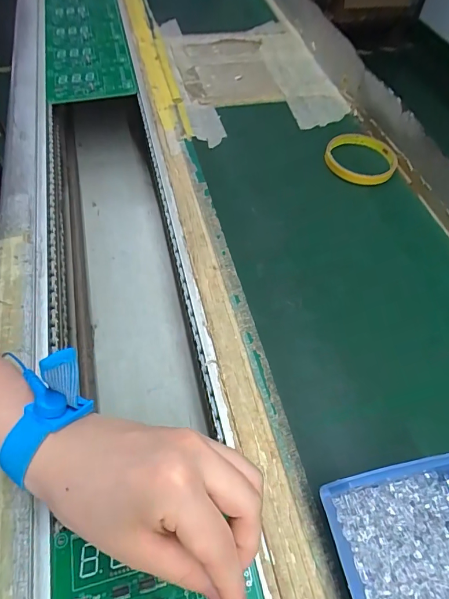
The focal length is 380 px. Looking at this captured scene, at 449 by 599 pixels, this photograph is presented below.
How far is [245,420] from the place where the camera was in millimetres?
286

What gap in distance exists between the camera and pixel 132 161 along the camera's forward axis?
2.098 feet

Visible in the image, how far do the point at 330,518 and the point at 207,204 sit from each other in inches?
11.98

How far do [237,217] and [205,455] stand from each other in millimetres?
274

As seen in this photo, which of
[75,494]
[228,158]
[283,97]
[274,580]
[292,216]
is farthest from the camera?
[283,97]

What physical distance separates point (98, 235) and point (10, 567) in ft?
1.356

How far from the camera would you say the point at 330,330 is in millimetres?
334

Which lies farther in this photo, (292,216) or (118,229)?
(118,229)

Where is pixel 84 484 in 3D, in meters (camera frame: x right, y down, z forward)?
(-0.068, 0.089, 0.183)

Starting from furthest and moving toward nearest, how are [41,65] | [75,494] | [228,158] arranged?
[41,65] > [228,158] > [75,494]

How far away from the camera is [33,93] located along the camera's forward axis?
0.545m

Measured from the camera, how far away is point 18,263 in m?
0.363

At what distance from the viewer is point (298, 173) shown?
44.6cm

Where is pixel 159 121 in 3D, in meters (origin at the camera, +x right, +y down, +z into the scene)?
(-0.086, -0.236, 0.500)

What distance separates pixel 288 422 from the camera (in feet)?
0.928

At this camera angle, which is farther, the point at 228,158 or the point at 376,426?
the point at 228,158

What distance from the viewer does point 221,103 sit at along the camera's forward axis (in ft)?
1.734

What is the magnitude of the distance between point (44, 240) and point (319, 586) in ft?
1.228

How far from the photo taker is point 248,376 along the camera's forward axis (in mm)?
303

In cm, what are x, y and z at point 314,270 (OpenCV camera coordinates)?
(8.7, -2.8, 36.5)

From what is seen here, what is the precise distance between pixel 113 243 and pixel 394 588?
47.7 cm

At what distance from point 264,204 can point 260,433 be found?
24.1 centimetres
